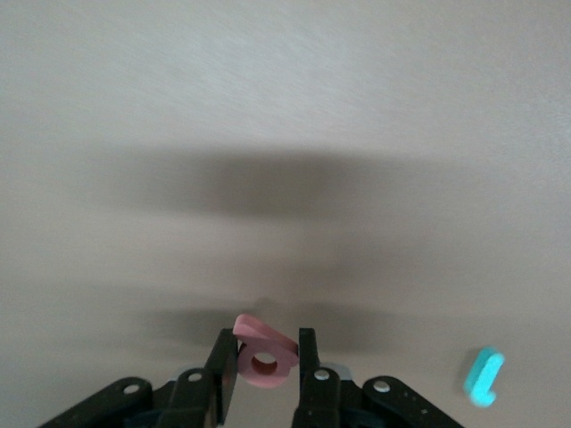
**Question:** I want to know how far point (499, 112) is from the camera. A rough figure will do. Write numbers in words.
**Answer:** Sixteen centimetres.

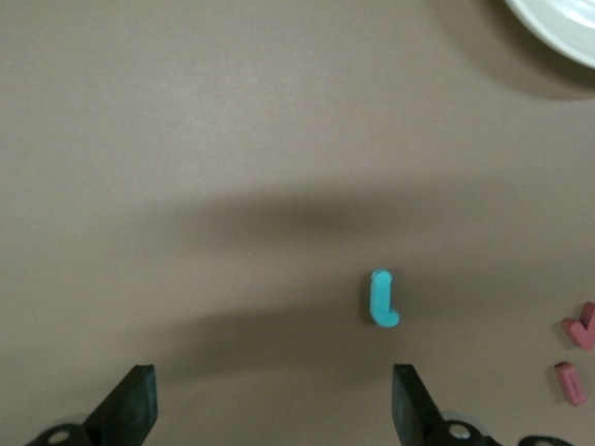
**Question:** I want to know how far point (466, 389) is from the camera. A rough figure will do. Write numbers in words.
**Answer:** Twenty-five centimetres.

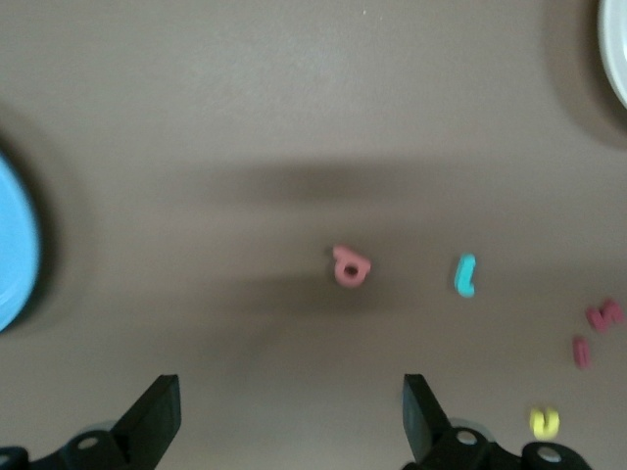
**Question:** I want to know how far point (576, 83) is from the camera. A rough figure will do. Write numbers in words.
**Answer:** Twenty-seven centimetres.

